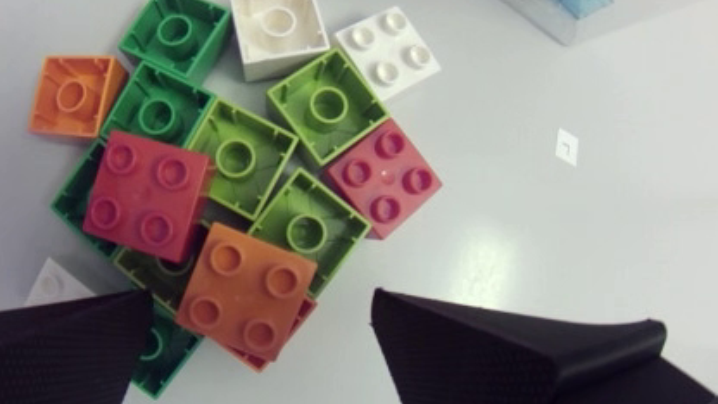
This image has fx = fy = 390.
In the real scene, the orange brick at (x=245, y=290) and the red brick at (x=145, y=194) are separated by 3.9 centimeters, point to point.
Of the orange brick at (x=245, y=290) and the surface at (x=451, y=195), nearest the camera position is the orange brick at (x=245, y=290).
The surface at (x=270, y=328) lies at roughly 10.2 centimeters from the camera.
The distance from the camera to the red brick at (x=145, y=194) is 9.7 centimeters.
